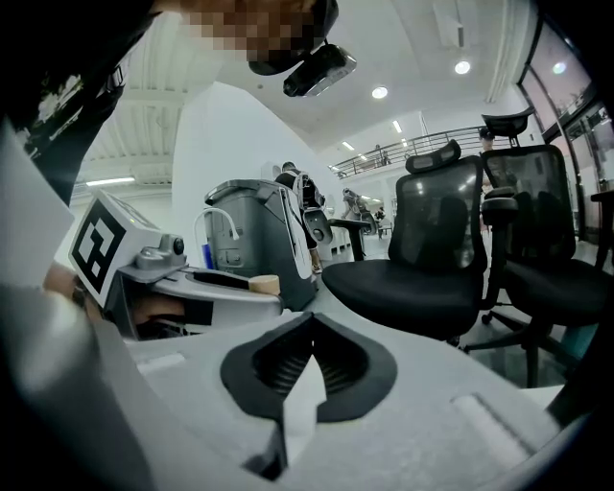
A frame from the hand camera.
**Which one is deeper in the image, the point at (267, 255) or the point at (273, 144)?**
The point at (273, 144)

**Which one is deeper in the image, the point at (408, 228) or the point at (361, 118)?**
The point at (361, 118)

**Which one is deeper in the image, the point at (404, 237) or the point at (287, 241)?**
The point at (287, 241)

